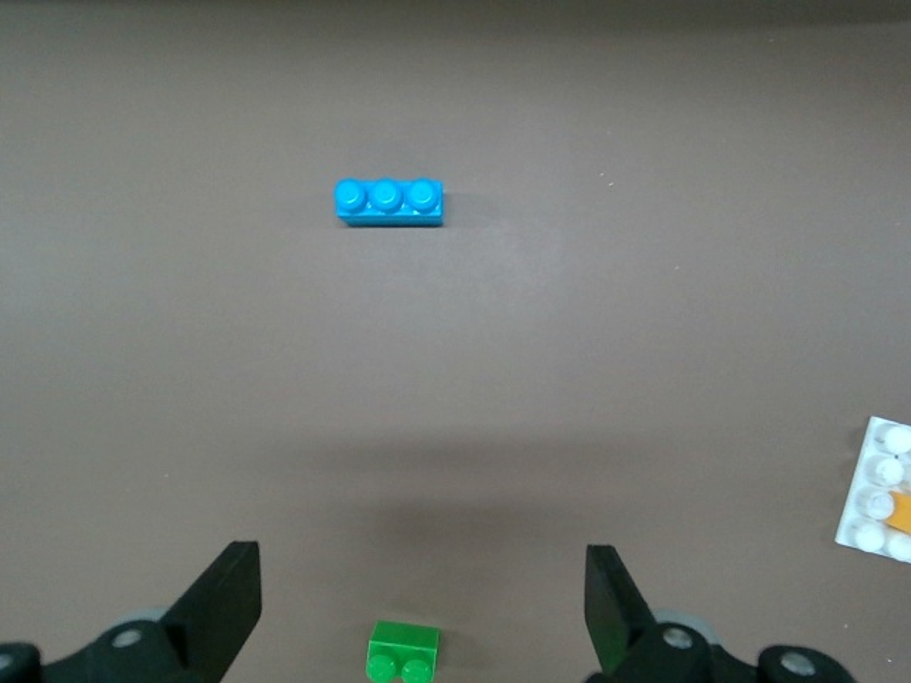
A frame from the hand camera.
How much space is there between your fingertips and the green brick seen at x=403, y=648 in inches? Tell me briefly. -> Something like 15.8 in.
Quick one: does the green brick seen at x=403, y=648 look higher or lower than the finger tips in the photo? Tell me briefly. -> In the photo, the green brick seen at x=403, y=648 appears lower than the finger tips.
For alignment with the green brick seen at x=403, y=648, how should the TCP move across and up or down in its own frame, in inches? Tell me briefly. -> Go 1.6 in left and 9.5 in down.
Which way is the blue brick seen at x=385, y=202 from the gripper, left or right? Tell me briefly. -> Going by the photo, left.
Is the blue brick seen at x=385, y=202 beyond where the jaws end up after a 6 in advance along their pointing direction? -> yes
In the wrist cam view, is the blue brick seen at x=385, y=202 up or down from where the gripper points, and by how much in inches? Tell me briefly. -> Moving 6.3 in up aligns it.
